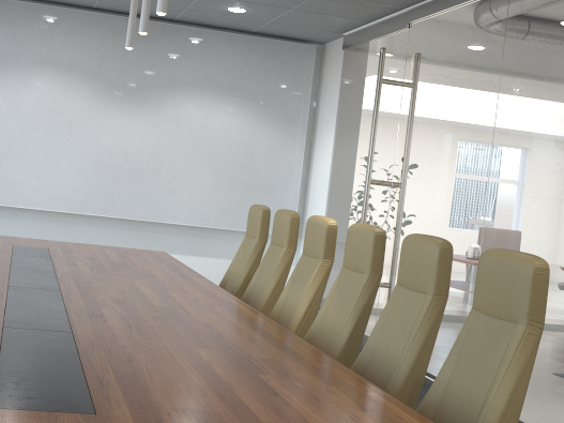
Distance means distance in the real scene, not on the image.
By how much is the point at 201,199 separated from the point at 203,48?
189 cm

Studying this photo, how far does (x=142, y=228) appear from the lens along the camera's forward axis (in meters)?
11.9

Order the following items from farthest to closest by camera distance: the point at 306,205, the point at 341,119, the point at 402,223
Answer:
the point at 306,205 → the point at 341,119 → the point at 402,223

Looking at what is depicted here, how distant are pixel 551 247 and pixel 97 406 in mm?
4731

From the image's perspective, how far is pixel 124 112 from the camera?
11566mm

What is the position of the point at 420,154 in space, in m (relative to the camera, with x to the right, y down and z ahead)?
(1.29, -0.53, 8.95)

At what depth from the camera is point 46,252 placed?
683 cm

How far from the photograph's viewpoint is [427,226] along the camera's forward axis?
28.3ft

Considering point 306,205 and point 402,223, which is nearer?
point 402,223

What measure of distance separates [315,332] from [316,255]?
2.15 feet

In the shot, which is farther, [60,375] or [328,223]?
[328,223]

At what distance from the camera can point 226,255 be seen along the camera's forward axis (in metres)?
12.2

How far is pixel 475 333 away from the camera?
379cm

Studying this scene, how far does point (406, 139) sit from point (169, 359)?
20.6 ft

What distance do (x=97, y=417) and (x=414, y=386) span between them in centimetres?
205

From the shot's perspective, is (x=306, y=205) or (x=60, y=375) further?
(x=306, y=205)

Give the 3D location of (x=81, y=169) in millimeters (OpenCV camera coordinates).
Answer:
(-2443, -509, 11466)

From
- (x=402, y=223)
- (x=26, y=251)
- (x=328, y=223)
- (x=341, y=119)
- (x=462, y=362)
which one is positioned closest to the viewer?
(x=462, y=362)

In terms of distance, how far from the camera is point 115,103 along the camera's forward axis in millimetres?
11525

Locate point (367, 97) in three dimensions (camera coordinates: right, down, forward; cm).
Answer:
(94, -125, 1048)

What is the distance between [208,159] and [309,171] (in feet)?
4.55

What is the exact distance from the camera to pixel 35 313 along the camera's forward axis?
13.1 feet

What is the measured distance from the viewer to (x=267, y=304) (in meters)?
6.50
